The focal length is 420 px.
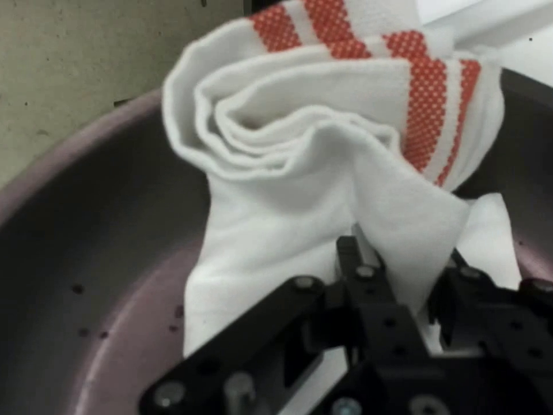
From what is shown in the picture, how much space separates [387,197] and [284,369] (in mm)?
65

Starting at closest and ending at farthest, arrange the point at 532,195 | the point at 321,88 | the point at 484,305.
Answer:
the point at 484,305
the point at 321,88
the point at 532,195

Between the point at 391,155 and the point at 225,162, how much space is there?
6.1 cm

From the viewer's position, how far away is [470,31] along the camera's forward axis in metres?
0.193

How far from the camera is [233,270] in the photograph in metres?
0.167

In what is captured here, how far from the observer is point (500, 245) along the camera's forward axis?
6.97 inches

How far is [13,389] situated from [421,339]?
0.515 feet

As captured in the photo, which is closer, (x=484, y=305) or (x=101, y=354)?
(x=484, y=305)

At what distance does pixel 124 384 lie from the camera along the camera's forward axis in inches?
7.11

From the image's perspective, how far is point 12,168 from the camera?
849 millimetres

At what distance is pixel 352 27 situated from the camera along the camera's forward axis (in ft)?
0.493

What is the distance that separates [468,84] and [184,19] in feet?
2.791

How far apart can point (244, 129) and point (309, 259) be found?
5.5cm

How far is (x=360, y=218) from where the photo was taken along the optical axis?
5.96 inches

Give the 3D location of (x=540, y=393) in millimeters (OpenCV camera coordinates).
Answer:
(48, 34, 72)

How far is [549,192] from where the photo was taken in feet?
0.593

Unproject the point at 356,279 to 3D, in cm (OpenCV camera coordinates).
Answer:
(2.4, 2.1, 12.4)

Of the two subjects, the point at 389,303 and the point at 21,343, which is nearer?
the point at 389,303

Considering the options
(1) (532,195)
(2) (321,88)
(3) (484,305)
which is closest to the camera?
(3) (484,305)

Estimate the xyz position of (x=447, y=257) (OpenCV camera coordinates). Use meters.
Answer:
(0.058, 0.017, 0.139)

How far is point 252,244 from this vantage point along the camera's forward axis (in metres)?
0.166
